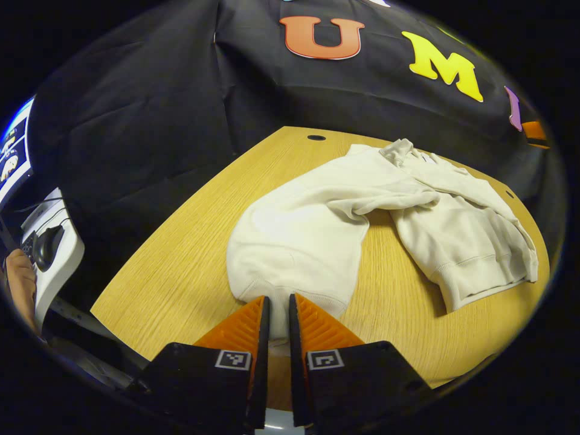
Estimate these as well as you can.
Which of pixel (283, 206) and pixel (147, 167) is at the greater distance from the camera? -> I'd go with pixel (147, 167).
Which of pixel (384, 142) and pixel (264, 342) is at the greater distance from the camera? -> I'd go with pixel (384, 142).
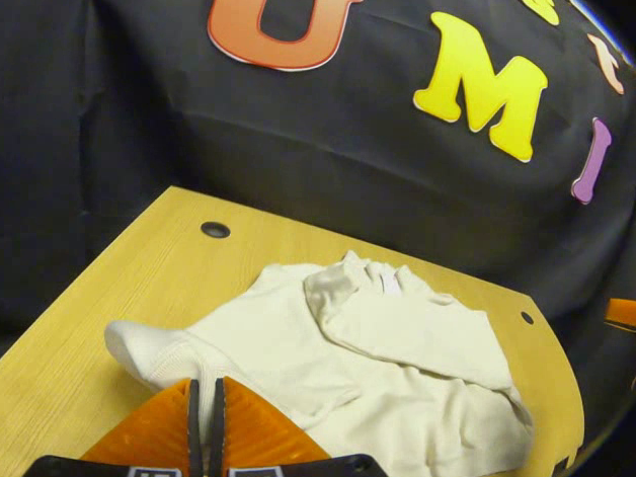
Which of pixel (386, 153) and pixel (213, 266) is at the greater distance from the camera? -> I'd go with pixel (386, 153).
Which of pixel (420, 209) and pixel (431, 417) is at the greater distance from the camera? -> I'd go with pixel (420, 209).
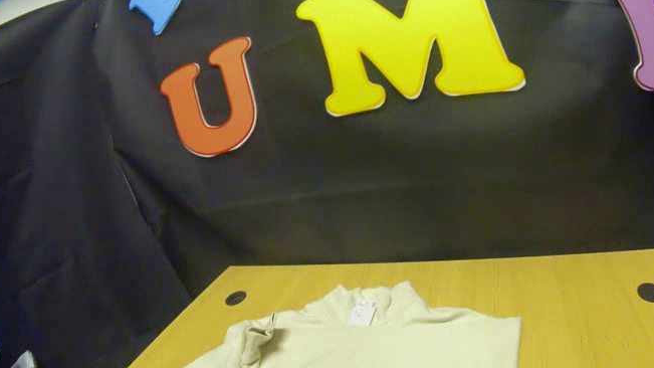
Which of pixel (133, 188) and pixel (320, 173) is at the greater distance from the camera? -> I'd go with pixel (133, 188).
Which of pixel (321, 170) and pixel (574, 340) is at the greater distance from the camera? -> I'd go with pixel (321, 170).
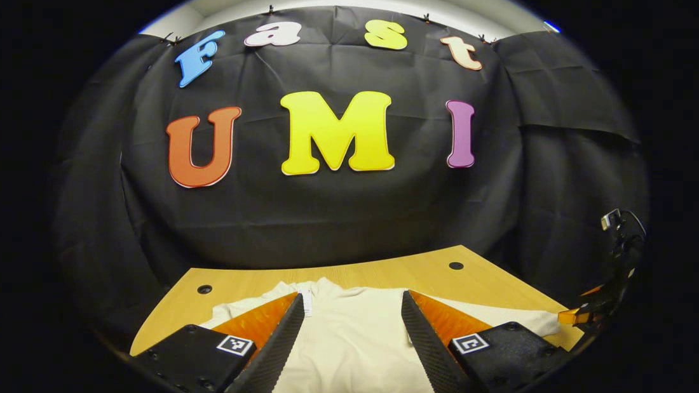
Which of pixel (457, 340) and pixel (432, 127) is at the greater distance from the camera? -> I'd go with pixel (432, 127).
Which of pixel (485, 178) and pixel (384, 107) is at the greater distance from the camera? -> I'd go with pixel (485, 178).
